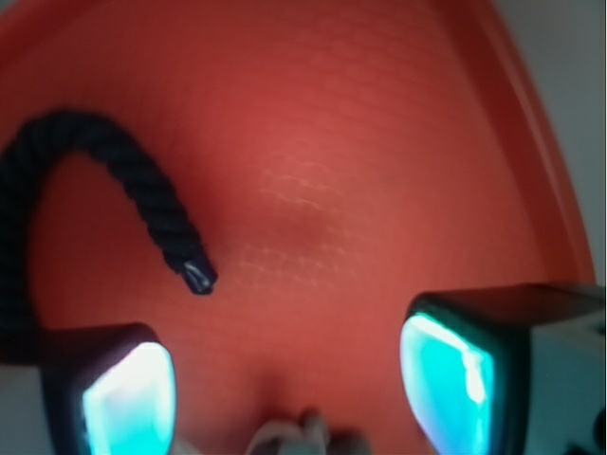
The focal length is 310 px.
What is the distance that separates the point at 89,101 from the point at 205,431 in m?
0.155

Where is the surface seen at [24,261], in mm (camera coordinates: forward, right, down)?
(124, -112, 12)

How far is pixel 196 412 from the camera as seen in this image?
141 millimetres

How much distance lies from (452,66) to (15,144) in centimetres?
18.8

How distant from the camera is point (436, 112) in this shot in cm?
13.9

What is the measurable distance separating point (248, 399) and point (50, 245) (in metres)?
0.111

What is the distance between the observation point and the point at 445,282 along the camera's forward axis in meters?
0.149

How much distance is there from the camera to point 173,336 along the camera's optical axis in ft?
0.447

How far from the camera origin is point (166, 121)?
0.414 ft

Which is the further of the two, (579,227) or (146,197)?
(579,227)

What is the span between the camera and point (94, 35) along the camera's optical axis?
119 millimetres

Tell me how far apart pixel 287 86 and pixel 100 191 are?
8.9 cm

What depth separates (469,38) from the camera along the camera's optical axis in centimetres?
13.6

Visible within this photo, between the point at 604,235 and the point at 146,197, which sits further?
the point at 604,235

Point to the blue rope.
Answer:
(138, 174)

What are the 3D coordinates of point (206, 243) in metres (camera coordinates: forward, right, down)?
(0.133, -0.035, 0.005)

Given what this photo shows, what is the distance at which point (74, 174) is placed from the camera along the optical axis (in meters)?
0.124
